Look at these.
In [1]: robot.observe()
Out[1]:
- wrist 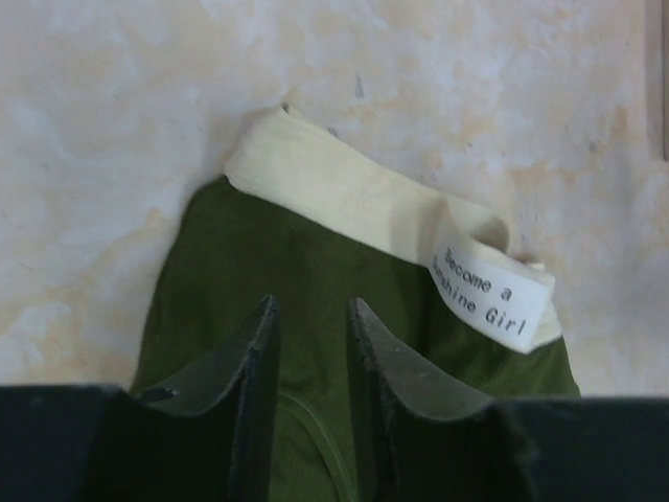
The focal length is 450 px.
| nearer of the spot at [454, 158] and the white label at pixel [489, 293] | the white label at pixel [489, 293] |
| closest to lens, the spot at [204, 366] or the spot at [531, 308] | the spot at [204, 366] |
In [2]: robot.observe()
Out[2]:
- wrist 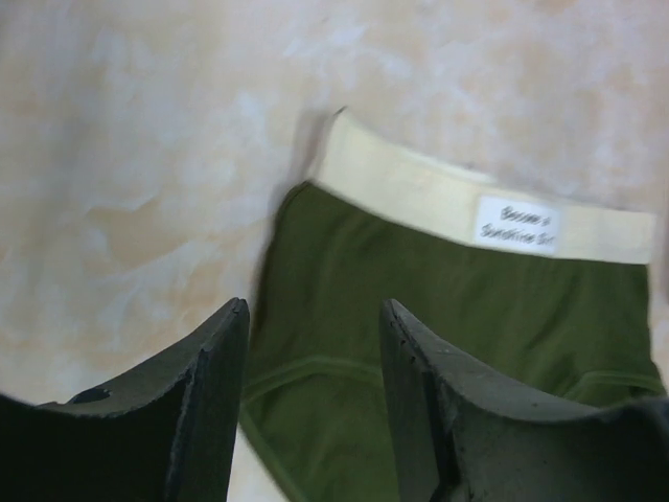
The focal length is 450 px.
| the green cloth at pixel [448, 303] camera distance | 26.4 centimeters |
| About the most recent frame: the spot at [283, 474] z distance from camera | 21.7 centimeters |
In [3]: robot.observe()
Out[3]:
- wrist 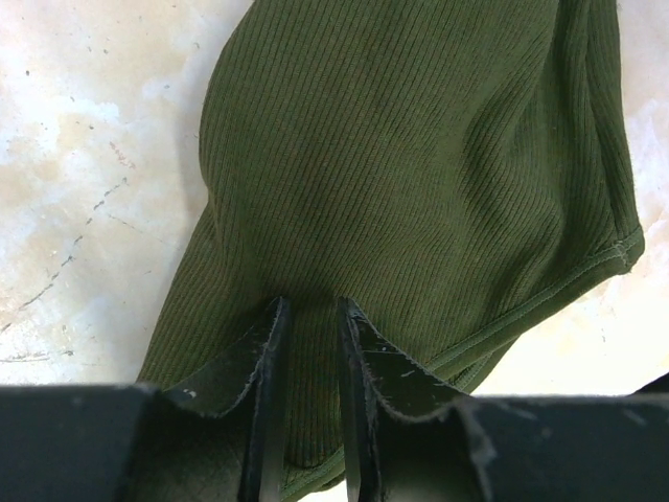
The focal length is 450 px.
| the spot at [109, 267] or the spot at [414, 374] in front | the spot at [414, 374] |
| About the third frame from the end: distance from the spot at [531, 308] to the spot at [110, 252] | 17.1 centimeters |
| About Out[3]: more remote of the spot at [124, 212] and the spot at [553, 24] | the spot at [553, 24] |
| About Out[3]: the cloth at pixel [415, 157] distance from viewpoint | 15.1 centimeters |
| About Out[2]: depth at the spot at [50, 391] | 17.7 centimeters |
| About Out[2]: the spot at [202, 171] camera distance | 20.6 centimeters |
